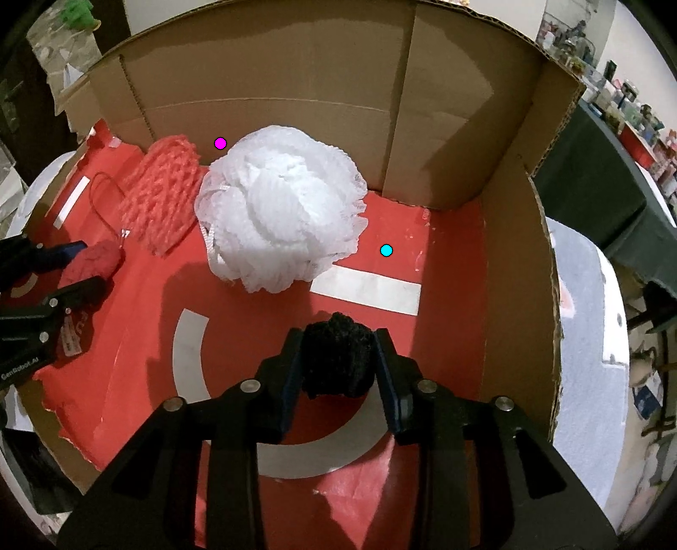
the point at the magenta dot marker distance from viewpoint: 17.3 cm
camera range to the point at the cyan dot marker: 16.4 cm
